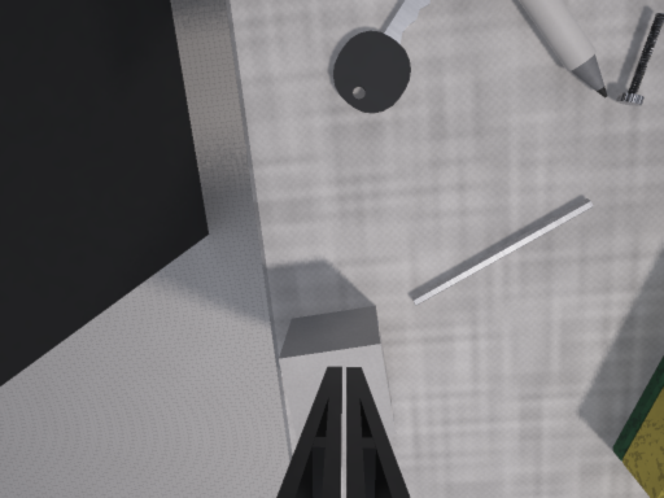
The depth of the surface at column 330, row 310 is 6.8 in.
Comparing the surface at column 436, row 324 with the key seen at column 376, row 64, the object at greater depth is the surface at column 436, row 324.
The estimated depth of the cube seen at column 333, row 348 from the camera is 5.7 in.
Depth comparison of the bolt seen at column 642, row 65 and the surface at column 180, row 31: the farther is the surface at column 180, row 31.
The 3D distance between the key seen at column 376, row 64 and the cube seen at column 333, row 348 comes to 3.6 in.
